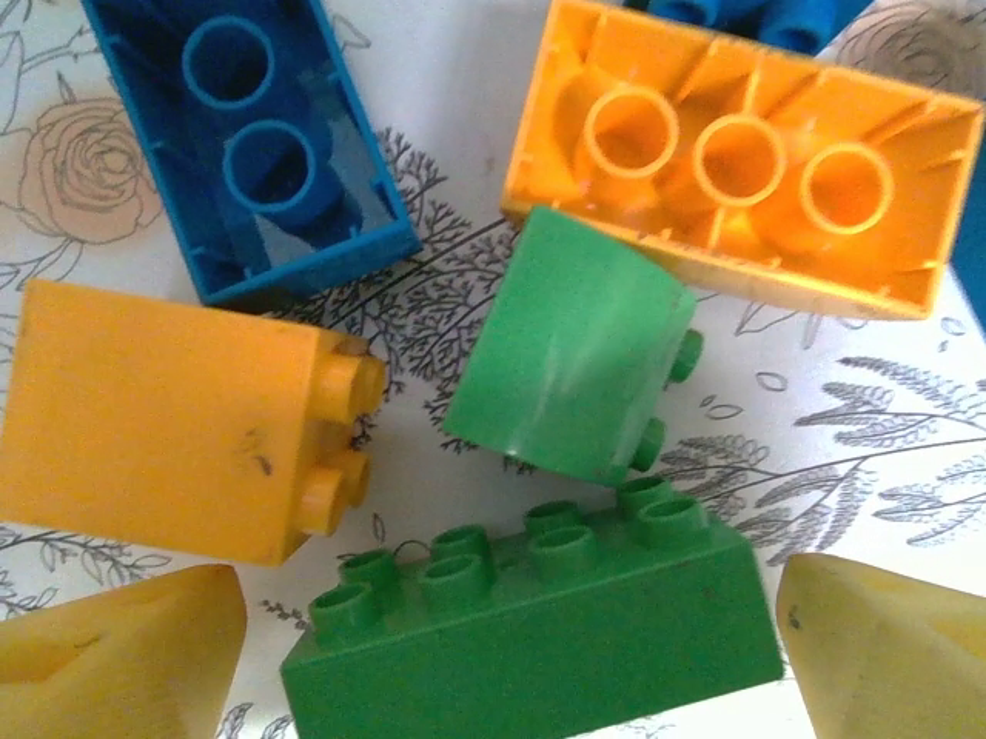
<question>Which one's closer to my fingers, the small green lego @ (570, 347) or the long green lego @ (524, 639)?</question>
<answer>long green lego</answer>
